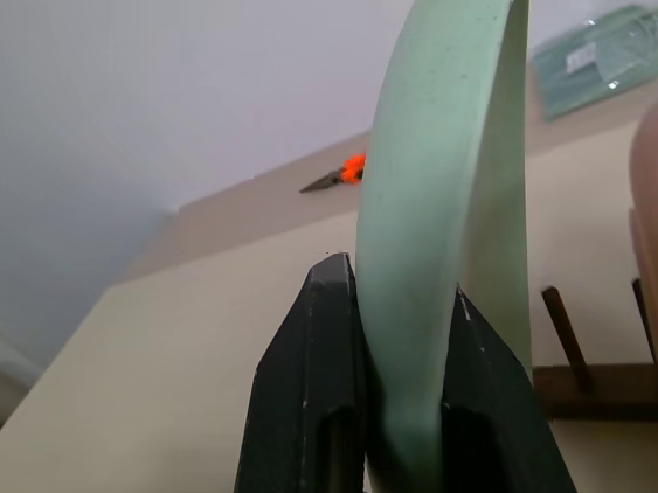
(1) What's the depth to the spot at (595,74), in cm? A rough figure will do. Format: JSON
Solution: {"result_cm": 43}
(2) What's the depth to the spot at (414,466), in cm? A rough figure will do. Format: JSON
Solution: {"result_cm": 6}
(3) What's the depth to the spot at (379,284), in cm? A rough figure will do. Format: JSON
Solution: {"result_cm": 6}
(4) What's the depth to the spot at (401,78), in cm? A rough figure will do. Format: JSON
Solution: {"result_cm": 7}
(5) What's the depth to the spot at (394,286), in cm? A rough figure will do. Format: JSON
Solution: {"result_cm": 6}
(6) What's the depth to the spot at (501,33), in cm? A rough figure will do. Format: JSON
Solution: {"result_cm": 6}
